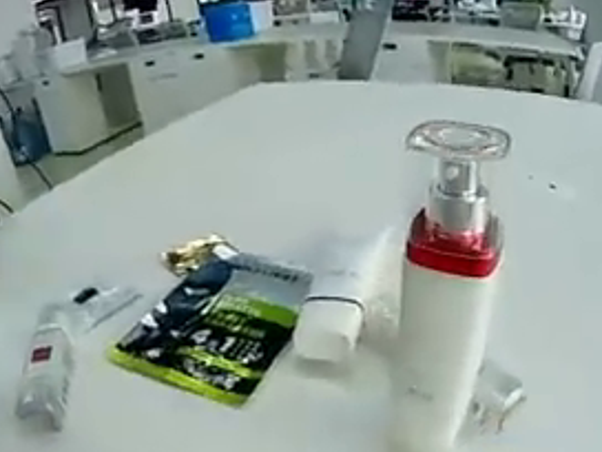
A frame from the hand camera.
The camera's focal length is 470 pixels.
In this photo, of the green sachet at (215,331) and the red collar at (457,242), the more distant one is the green sachet.
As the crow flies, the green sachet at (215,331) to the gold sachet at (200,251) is 12.1 centimeters.
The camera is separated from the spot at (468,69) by 406.8 centimeters.
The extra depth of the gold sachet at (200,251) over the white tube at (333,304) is 12.7 centimeters.
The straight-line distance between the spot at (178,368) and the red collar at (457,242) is 20.9 centimeters.
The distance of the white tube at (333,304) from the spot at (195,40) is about 322.8 centimeters.
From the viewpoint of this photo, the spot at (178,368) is 29.4 centimeters away.
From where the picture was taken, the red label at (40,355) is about 27.3 centimeters away.
